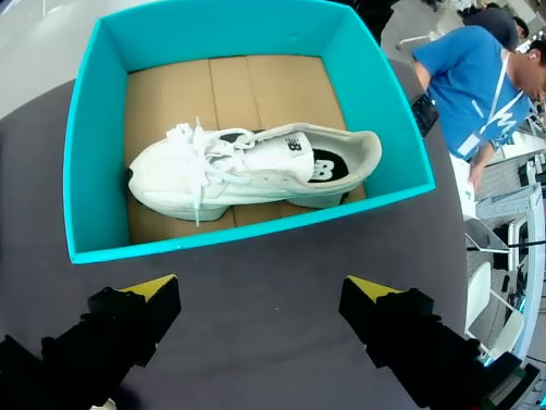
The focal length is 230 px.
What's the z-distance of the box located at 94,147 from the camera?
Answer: Roughly 18.3 centimeters
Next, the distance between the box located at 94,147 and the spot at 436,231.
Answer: Roughly 57.9 centimeters
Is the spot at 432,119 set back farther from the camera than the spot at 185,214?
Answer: Yes
